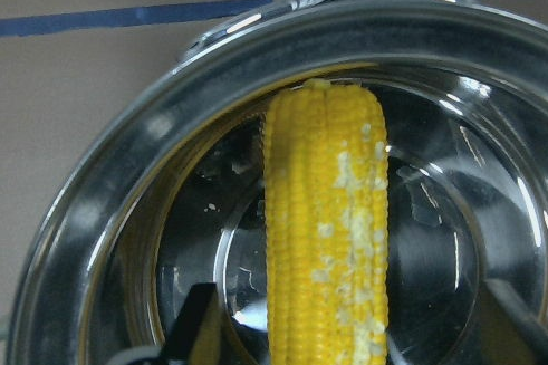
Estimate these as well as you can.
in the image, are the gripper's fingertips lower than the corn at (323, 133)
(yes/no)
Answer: Yes.
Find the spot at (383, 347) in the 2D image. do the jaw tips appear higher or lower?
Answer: Higher.
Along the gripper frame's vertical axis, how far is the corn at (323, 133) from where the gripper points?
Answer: Up 4.6 centimeters.
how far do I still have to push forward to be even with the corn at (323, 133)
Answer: 4.3 centimeters.
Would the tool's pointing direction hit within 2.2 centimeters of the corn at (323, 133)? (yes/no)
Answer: no
